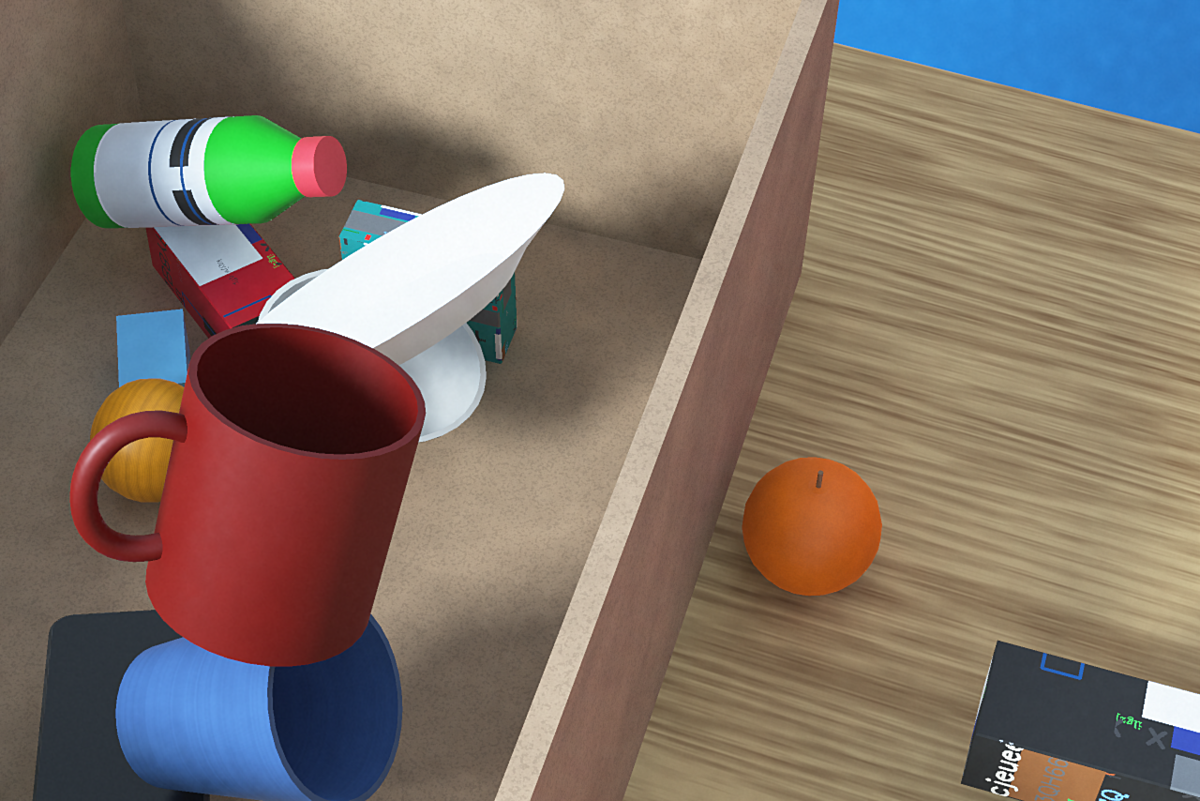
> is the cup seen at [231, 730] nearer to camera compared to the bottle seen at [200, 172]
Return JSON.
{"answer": true}
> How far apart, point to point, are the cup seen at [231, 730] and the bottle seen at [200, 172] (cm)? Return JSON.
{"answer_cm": 34.8}
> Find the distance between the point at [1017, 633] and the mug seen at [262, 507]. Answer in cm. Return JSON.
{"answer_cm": 42.3}
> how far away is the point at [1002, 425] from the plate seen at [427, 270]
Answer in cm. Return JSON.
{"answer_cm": 31.5}
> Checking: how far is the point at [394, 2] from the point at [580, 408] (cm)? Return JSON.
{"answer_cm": 23.2}
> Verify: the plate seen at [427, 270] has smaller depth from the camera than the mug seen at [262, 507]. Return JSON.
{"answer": false}
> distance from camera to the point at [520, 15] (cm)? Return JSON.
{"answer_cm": 109.4}
